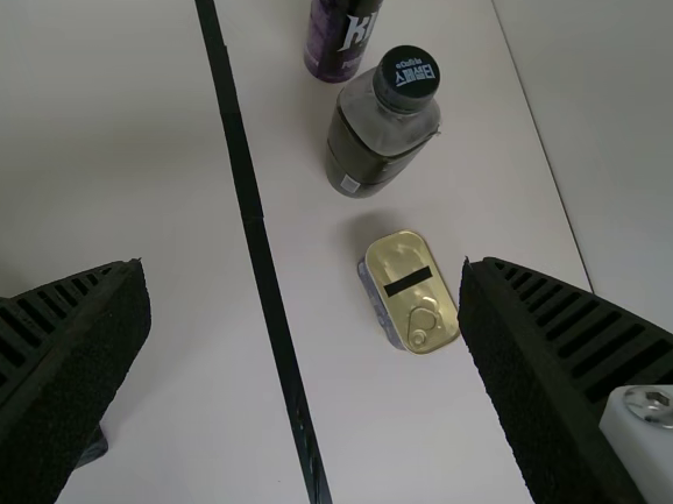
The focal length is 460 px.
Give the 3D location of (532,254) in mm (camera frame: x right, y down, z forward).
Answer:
(195, 2, 453)

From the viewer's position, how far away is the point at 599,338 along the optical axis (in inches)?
3.00

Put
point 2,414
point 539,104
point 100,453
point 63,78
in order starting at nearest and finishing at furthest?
point 2,414, point 100,453, point 63,78, point 539,104

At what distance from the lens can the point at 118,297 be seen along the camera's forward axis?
0.315 feet

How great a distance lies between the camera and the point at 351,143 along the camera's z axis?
33.4cm

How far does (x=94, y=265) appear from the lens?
0.386 meters

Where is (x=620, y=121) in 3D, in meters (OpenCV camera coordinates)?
(0.244, -0.112, 0.388)

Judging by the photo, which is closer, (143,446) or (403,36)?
(143,446)

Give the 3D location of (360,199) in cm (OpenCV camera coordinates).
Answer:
(2.3, -5.0, 43.5)

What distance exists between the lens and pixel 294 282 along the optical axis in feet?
1.342

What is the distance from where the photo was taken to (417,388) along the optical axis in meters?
0.408

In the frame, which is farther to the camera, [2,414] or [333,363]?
[333,363]

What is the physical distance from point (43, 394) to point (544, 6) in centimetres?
51.6

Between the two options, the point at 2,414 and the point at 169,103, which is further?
the point at 169,103

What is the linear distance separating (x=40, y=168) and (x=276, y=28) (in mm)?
258

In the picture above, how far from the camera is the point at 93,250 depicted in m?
0.387

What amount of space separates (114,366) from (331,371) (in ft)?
1.045

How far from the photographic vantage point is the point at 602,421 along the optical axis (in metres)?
0.062

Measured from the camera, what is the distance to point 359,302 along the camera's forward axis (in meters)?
0.415

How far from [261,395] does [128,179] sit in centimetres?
22.1

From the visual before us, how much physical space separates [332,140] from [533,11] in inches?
10.56

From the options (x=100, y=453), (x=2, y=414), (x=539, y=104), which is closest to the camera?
(x=2, y=414)

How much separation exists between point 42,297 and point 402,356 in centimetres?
35.2
